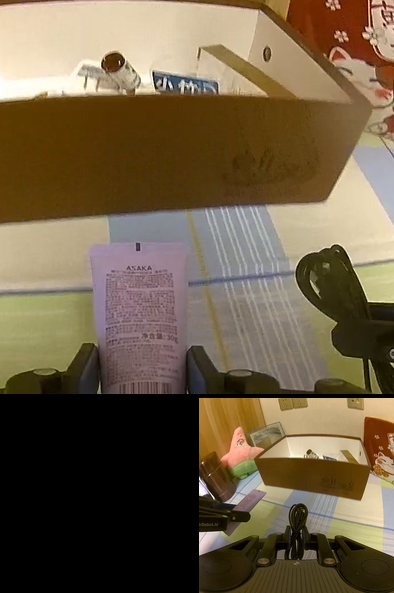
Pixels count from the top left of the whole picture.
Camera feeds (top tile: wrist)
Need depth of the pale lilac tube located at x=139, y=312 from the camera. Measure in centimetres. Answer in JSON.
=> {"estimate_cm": 15.1}
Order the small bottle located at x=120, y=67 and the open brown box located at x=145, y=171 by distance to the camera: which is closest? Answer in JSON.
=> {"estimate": "open brown box"}
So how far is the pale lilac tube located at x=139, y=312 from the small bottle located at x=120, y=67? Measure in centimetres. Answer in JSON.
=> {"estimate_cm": 30.1}
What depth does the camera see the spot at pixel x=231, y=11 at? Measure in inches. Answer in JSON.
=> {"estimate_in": 19.4}
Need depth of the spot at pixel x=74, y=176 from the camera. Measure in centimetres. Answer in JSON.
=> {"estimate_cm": 30.4}
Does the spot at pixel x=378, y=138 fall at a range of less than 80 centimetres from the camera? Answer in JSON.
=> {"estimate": true}
